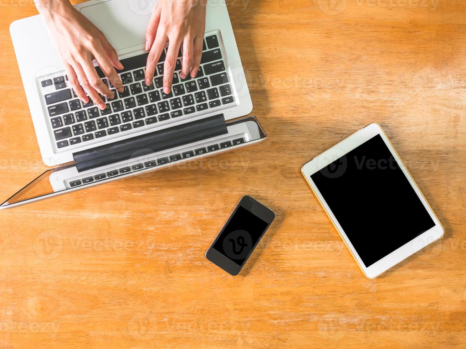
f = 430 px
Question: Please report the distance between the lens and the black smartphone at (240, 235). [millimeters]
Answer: 654 millimeters, roughly.

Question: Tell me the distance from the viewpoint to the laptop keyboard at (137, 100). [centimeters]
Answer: Around 61.1 centimeters.

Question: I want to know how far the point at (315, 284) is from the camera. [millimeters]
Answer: The camera is 664 millimeters from the point at (315, 284).

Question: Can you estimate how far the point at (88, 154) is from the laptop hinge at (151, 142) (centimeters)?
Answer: Roughly 9.1 centimeters.

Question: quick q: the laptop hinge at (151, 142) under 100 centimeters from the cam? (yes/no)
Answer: Yes

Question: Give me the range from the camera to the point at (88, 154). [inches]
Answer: The point at (88, 154) sits about 23.9 inches away.

